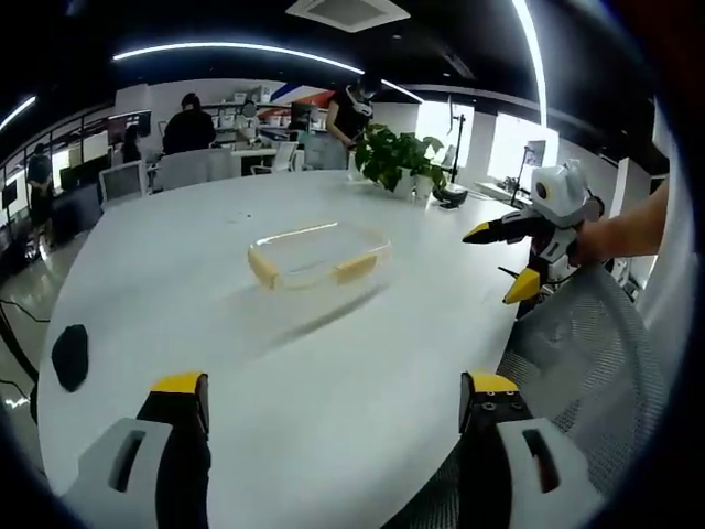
<question>Using depth, how far is the surface at x=278, y=121 from the surface at x=382, y=284?</question>
<answer>507.5 centimetres</answer>
<question>In this picture, how far from the camera is the white desk seen at x=220, y=331?</question>
<answer>23.7 centimetres</answer>
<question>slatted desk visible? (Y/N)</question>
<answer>N</answer>
